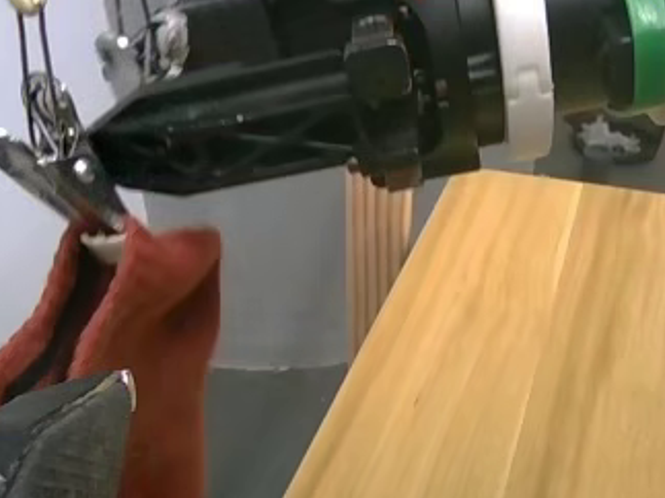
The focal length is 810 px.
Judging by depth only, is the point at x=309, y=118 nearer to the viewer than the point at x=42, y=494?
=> no
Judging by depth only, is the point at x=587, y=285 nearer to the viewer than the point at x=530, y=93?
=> no
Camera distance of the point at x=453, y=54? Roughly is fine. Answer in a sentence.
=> Looking through the camera, the point at x=453, y=54 is about 17 cm away.
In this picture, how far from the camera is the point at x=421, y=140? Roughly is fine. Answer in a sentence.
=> Seen from the camera, the point at x=421, y=140 lies at a depth of 18 cm.
